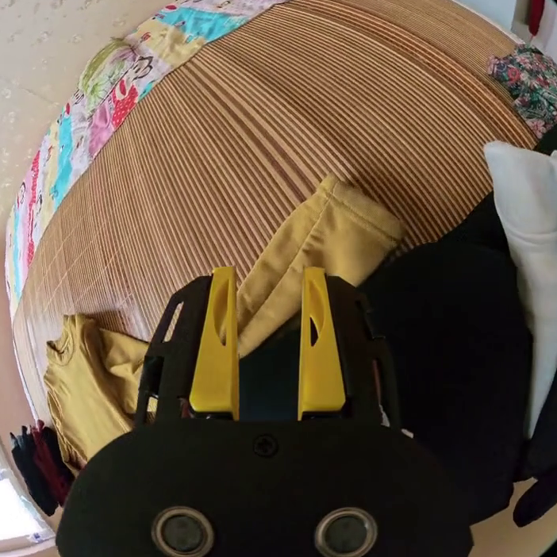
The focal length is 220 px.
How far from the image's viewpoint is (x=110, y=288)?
13.82 inches

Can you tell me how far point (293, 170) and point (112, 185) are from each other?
1.299 ft

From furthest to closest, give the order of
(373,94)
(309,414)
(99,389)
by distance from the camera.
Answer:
(99,389)
(373,94)
(309,414)

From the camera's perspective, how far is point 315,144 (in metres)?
0.254

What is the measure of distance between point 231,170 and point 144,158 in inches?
8.44

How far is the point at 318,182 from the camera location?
9.86 inches

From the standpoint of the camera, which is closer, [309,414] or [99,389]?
[309,414]

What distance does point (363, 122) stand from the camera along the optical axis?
0.780 ft

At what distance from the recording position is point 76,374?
14.03 inches

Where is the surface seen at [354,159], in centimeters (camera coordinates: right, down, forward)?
(9.3, -14.3, 23.9)

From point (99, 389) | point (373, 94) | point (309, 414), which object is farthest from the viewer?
point (99, 389)

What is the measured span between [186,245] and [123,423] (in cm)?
37.1

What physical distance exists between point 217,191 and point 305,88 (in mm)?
209

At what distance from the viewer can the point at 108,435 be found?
0.336m

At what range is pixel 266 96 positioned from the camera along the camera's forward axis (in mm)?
277

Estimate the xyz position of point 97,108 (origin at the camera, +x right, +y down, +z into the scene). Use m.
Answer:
(-0.616, -0.590, 0.472)

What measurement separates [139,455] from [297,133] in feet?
1.103

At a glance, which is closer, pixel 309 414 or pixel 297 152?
pixel 309 414

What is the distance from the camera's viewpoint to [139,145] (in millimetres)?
353

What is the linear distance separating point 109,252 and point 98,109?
0.608m

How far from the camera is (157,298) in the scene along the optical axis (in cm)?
31.0

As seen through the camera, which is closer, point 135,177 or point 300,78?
point 300,78

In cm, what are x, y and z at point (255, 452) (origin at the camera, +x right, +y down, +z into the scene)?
(-0.5, 4.2, 4.4)
